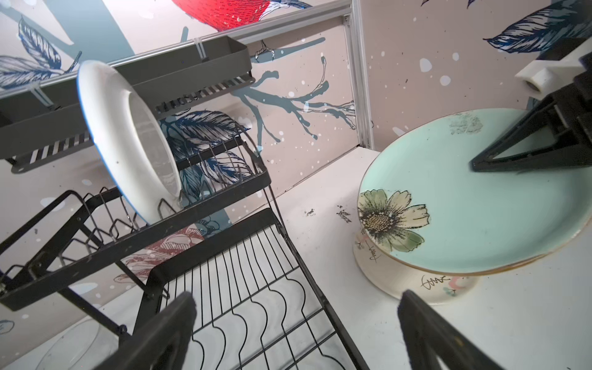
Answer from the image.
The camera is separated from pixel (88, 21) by 0.392 m.
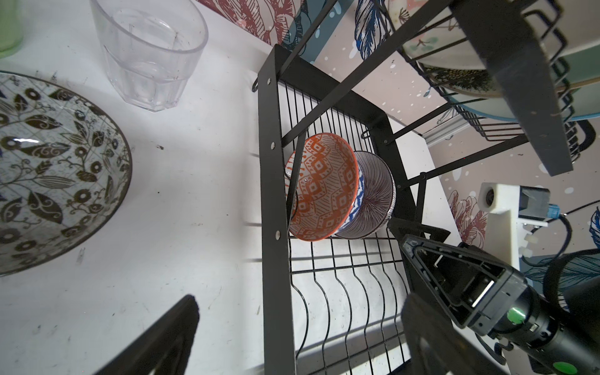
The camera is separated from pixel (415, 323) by 0.081 m.
